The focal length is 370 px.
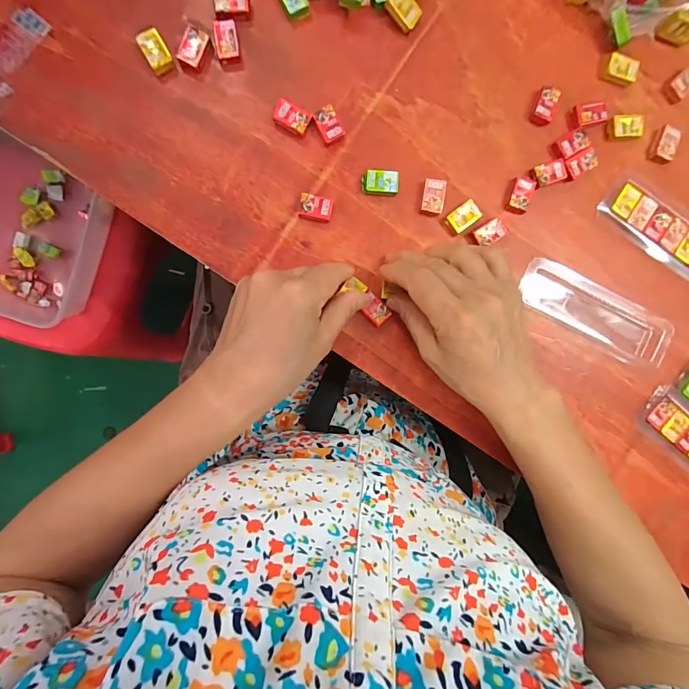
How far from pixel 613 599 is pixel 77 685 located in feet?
1.02

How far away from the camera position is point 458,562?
215mm

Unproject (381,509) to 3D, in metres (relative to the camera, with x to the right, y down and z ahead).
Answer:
(0.023, 0.101, 0.228)

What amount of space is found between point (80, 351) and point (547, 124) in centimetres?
71.7

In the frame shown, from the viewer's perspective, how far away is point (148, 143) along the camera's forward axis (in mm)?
282

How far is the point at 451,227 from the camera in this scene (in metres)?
0.30

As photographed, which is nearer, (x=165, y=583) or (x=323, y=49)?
(x=165, y=583)

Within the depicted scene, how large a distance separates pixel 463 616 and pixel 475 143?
324mm

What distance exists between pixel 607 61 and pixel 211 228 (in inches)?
13.54

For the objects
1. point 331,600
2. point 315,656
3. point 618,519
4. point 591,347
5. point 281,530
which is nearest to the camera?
point 315,656

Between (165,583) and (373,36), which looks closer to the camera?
(165,583)

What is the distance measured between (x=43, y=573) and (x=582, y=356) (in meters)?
0.42

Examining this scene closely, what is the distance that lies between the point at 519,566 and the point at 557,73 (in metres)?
0.36

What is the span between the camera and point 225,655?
150 mm

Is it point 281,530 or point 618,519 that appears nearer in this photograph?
point 281,530

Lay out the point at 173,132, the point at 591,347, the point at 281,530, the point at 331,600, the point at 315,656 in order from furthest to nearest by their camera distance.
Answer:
the point at 591,347 → the point at 173,132 → the point at 281,530 → the point at 331,600 → the point at 315,656

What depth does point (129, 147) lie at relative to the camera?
280mm

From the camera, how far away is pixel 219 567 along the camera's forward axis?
0.17m

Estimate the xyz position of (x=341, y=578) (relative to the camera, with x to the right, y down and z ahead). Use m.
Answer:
(-0.001, 0.119, 0.190)

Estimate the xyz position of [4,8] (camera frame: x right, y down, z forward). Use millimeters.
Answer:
(-243, -240, 267)

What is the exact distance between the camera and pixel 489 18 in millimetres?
294

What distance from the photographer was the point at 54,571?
0.761ft

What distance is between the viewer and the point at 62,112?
275 mm
